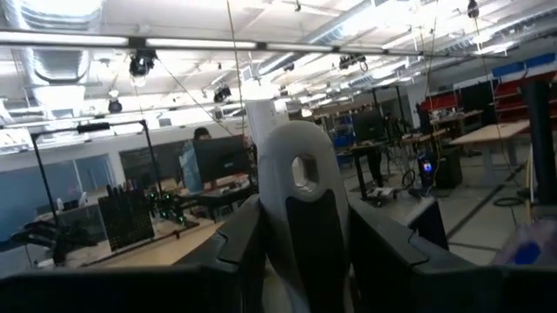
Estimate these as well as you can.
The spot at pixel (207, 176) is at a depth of 280.2 centimeters.
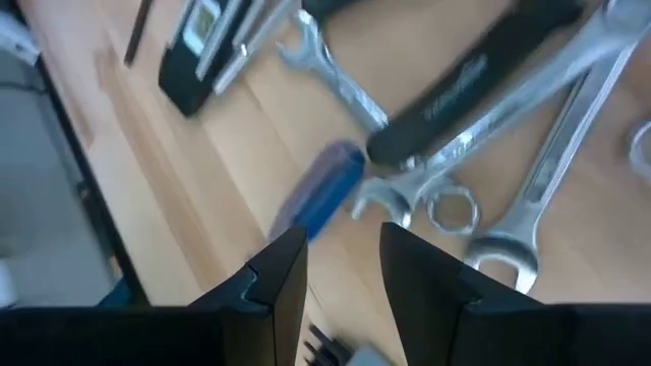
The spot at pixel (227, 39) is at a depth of 19.6 centimeters.
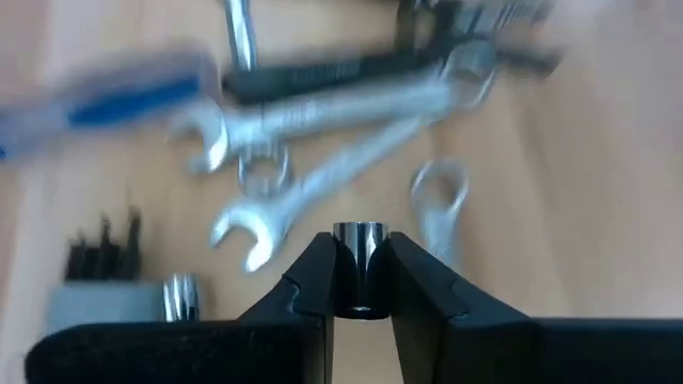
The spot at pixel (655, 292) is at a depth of 13.9 centimeters.
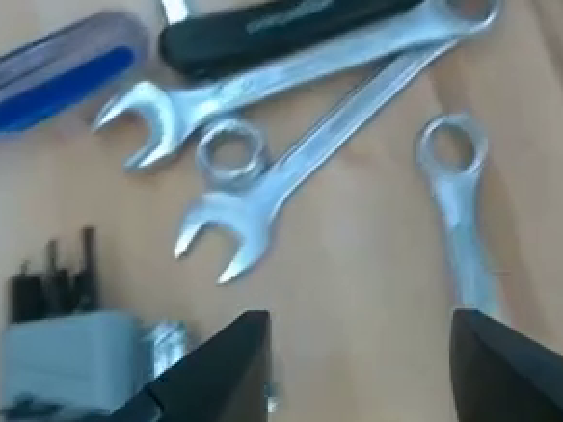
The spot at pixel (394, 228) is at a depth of 20.4 centimeters.
